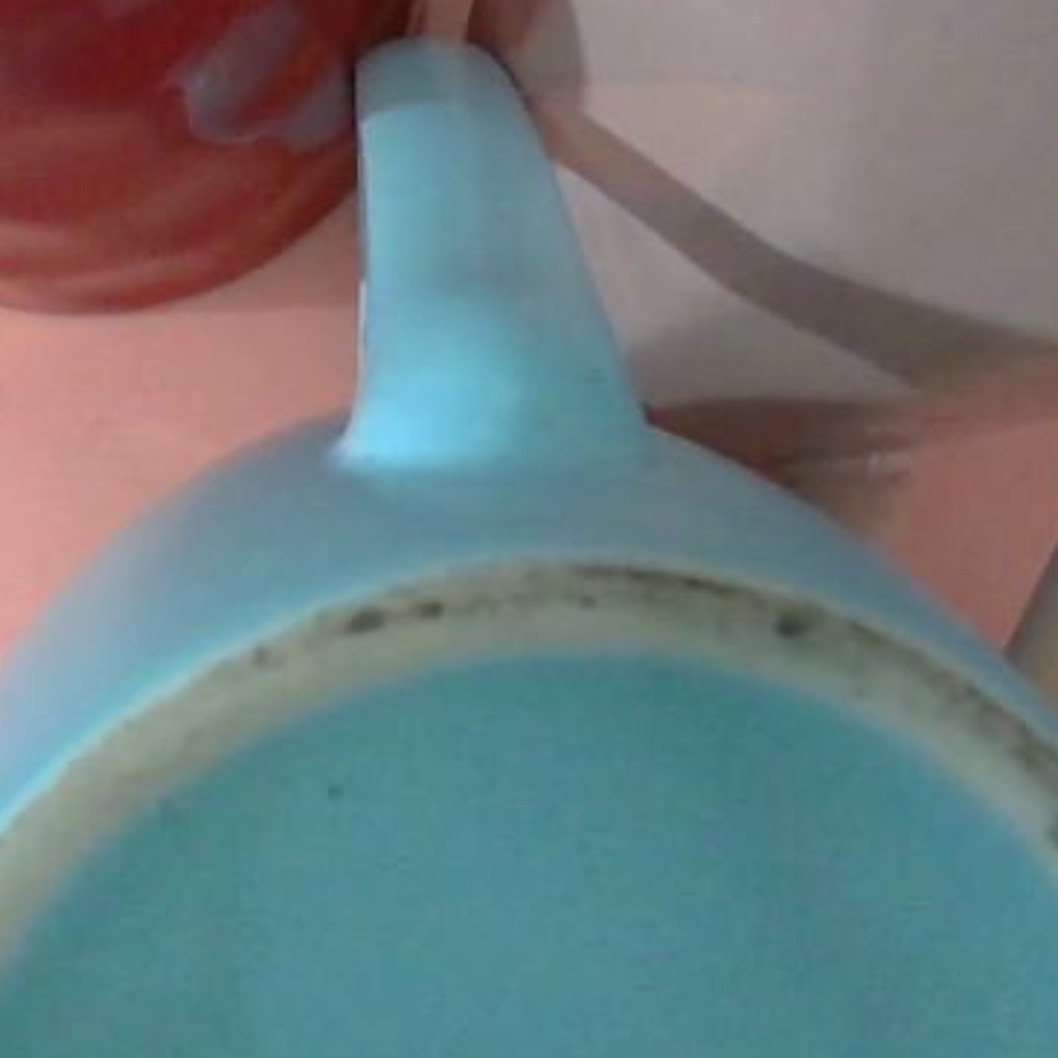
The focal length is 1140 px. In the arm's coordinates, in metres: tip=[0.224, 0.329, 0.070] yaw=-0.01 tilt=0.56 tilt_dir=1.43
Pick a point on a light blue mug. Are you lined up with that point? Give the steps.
Light blue mug: pixel (481, 768)
Spot straight below the gripper: (461, 867)
Gap right in the picture ≈ -0.002 m
Gap up in the picture ≈ 0.015 m
Picture right, in the arm's axes = (cos(yaw), sin(yaw)) = (cos(-0.01), sin(-0.01)) = (1.000, -0.010)
Picture up, in the arm's axes = (-sin(yaw), cos(yaw)) = (0.010, 1.000)
Move = gap right × picture right + gap up × picture up = -0.002 × (1.000, -0.010) + 0.015 × (0.010, 1.000) = (-0.002, 0.015) m
Goal = tip + move = (0.224, 0.329) + (-0.002, 0.015) = (0.222, 0.344) m
Distance to move = √((-0.002)² + 0.015²) = 0.015 m
Lined up (within 0.02 m)? 0.015 < 0.02, so yes
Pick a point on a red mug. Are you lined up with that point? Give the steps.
Red mug: pixel (33, 1)
Spot straight below the gripper: (461, 867)
Gap right in the picture ≈ -0.028 m
Gap up in the picture ≈ 0.060 m
Picture right, in the arm's axes = (cos(yaw), sin(yaw)) = (cos(-0.01), sin(-0.01)) = (1.000, -0.010)
Picture up, in the arm's axes = (-sin(yaw), cos(yaw)) = (0.010, 1.000)
Move = gap right × picture right + gap up × picture up = -0.028 × (1.000, -0.010) + 0.060 × (0.010, 1.000) = (-0.027, 0.060) m
Goal = tip + move = (0.224, 0.329) + (-0.027, 0.060) = (0.197, 0.389) m
Distance to move = √((-0.027)² + 0.060²) = 0.066 m
Lined up (within 0.02 m)? 0.066 ≥ 0.02, so no
